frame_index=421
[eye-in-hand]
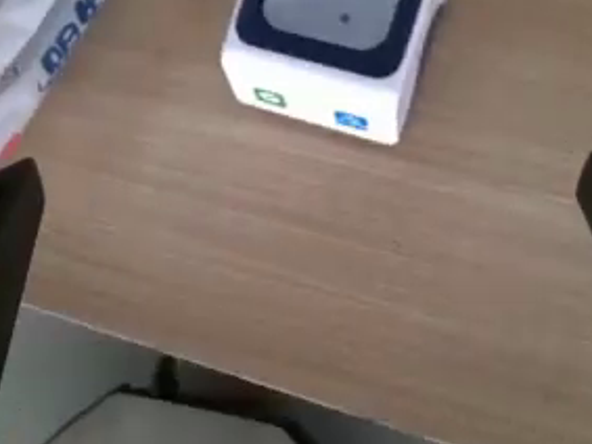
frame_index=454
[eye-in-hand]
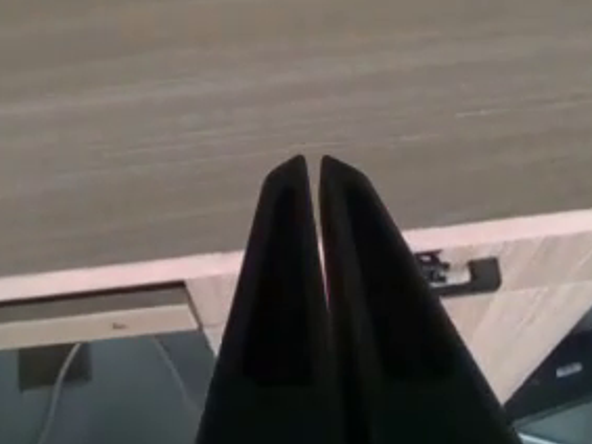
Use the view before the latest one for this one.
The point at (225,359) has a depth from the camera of 35.6 centimeters.
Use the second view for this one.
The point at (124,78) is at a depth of 43.4 centimeters.
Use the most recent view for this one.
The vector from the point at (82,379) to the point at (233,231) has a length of 73.5 centimeters.
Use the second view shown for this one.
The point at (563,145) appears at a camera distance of 40.2 centimeters.
